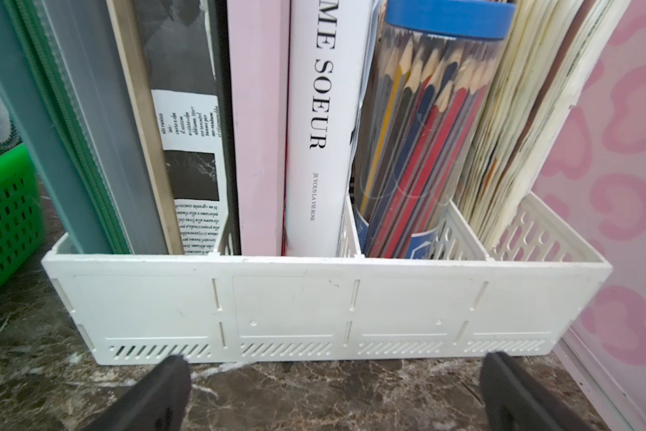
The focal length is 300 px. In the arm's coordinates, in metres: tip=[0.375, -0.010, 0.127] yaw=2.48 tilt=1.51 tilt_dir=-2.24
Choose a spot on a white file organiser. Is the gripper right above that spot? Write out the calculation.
White file organiser: at (324, 307)
Where the gripper would land: below the picture
Error right in the picture ~ -0.002 m
Error up in the picture ~ 0.074 m
Picture right, in the arm's axes = (cos(yaw), sin(yaw)) = (cos(2.48), sin(2.48)) = (-0.789, 0.614)
Picture up, in the arm's axes = (-sin(yaw), cos(yaw)) = (-0.614, -0.789)
Move = error right * picture right + error up * picture up = -0.002 * (-0.789, 0.614) + 0.074 * (-0.614, -0.789) = (-0.044, -0.060) m
New position = tip + move = (0.375, -0.010) + (-0.044, -0.060) = (0.331, -0.070) m
Distance to move = sqrt((-0.044)**2 + (-0.060)**2) = 0.074 m
Lined up (within 0.02 m)? 0.074 >= 0.02, so no
